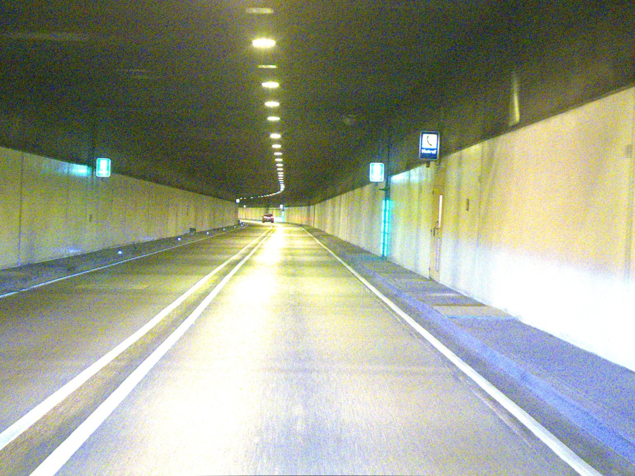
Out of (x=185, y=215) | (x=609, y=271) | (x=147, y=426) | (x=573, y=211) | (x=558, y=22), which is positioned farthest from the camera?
(x=185, y=215)

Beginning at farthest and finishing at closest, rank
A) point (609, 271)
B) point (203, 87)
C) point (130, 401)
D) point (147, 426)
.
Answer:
point (203, 87) > point (609, 271) > point (130, 401) > point (147, 426)

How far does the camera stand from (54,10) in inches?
902

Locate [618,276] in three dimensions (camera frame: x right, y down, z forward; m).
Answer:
(2.96, 0.37, 13.41)

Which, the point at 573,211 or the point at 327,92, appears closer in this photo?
the point at 573,211

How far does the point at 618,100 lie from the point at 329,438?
6.04 metres

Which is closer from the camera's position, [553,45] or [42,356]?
[42,356]

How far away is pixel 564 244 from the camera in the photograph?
16324 millimetres

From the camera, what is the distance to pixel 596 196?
48.1 ft

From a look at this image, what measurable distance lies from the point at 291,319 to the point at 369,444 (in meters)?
10.4

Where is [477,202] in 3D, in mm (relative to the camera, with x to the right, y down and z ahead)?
(2881, -633, 24503)

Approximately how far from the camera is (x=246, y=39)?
2639 cm

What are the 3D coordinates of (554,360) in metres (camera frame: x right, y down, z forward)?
(2.30, 1.18, 13.24)

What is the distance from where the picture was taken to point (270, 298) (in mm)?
24397

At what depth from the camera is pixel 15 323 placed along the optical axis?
18418 millimetres

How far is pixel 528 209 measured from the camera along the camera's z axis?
19076 mm

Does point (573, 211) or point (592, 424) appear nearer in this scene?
point (592, 424)

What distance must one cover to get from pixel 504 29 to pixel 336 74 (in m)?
11.4

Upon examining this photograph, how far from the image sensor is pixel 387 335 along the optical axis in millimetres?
17198

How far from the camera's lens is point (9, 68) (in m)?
29.1

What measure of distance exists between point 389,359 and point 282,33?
464 inches

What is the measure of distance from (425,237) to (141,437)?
83.7 ft

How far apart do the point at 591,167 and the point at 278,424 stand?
6.38 metres
